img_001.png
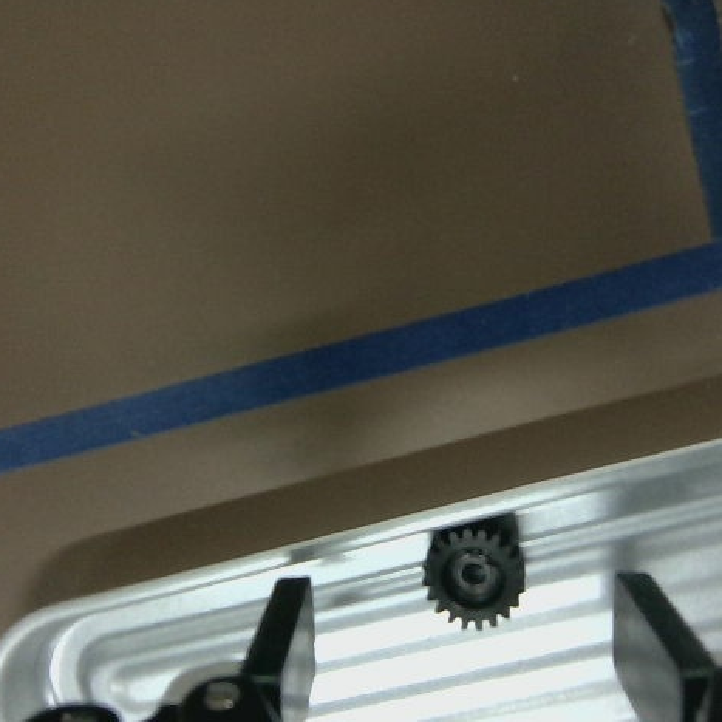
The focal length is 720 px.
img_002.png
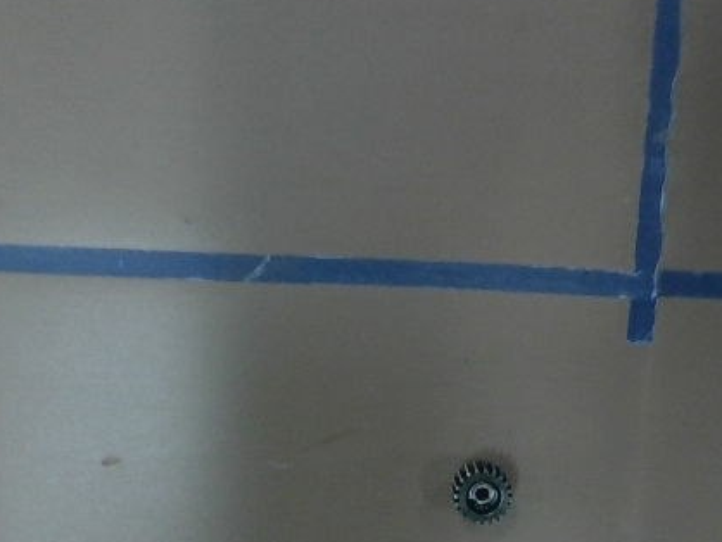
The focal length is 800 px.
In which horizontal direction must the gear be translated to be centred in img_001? Left.
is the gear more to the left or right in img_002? Right.
